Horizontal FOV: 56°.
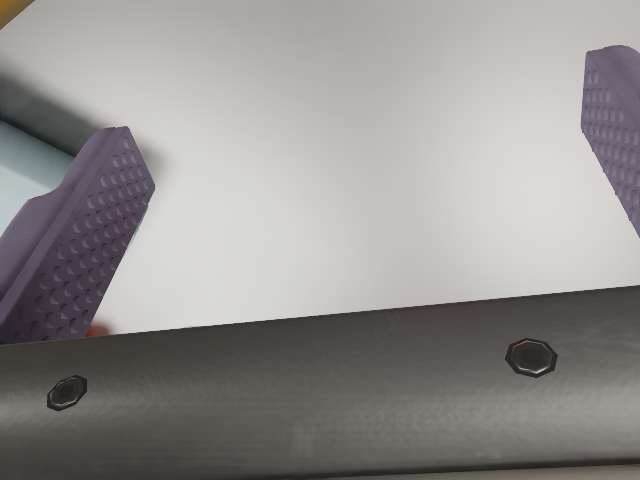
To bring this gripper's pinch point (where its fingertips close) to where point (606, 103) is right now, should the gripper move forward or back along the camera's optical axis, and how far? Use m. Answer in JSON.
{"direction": "back", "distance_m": 0.027}

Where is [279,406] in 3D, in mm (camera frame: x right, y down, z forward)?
(-4, 17, 60)

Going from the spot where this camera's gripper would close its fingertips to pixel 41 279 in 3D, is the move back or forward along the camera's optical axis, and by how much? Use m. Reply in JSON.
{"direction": "back", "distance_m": 0.038}

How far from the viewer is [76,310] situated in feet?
0.402

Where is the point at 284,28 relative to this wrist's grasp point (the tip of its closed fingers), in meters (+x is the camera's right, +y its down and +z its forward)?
(-0.024, -0.070, 0.129)

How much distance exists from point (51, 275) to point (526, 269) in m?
0.310

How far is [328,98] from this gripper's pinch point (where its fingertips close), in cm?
15.7

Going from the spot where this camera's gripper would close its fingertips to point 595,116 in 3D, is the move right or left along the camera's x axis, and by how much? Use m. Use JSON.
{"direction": "right", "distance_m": 0.053}

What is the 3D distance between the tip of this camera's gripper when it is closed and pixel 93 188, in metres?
0.062

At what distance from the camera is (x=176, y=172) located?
337 mm

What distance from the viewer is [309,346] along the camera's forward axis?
0.216 feet

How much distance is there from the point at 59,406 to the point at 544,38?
0.887ft

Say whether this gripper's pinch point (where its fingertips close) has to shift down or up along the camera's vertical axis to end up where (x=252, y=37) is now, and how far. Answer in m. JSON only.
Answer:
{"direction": "up", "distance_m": 0.067}

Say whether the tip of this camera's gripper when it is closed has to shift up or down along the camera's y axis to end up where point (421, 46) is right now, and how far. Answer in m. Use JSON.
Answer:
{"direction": "up", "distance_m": 0.062}

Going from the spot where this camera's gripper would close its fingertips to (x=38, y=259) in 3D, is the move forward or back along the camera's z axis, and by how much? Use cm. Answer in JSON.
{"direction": "back", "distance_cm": 3.6}

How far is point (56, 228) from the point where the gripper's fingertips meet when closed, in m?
0.072

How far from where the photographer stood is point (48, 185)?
30.6 centimetres

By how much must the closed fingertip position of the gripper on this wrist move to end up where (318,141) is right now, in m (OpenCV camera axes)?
(-0.008, -0.024, 0.168)

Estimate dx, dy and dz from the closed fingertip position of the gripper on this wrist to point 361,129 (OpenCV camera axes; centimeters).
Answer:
(1.5, -2.9, 16.2)

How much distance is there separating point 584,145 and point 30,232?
27.6 centimetres
